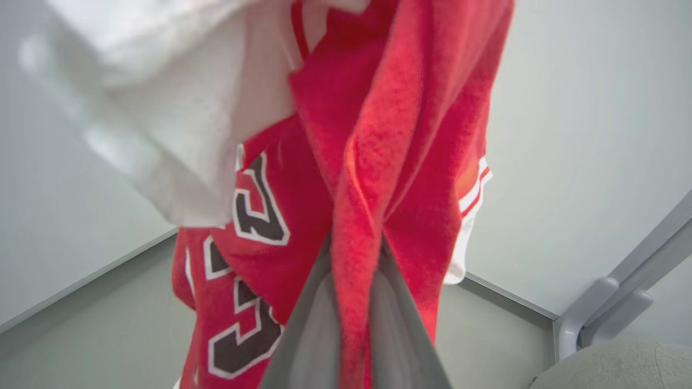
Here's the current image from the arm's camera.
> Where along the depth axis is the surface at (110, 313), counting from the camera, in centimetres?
55.1 cm
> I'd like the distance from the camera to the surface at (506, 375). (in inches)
22.2 in
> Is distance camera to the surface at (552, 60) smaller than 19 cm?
no
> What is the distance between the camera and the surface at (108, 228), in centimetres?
53.9 cm
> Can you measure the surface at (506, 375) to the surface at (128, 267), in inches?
36.4 in
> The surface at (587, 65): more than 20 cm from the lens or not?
yes
